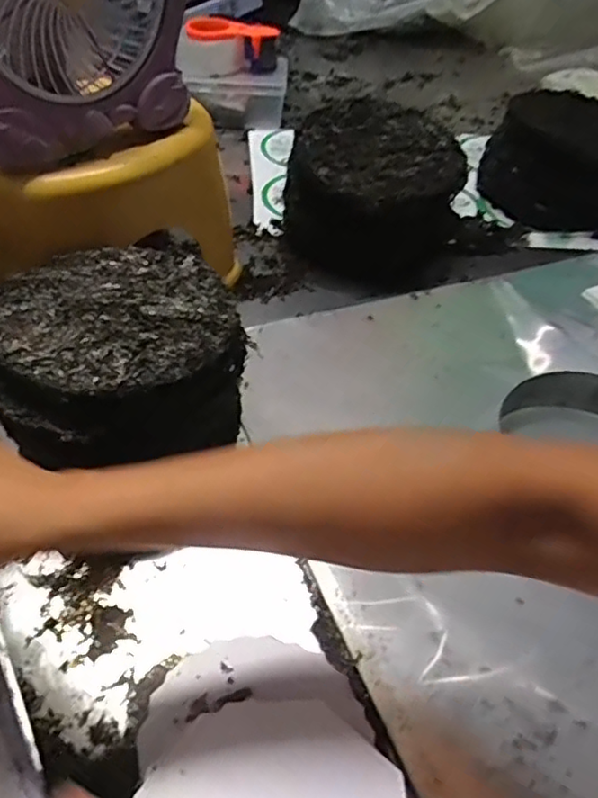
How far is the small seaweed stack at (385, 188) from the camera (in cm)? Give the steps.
Opposite edges: (372, 96), (372, 281)
True span ~ 22.9 cm
Span in pixels = 281 - 96 = 185 px
Focal length ~ 620 px
Distance from the camera = focal length * true span / span in pixels = 620 * 22.9 / 185 = 76.7 cm
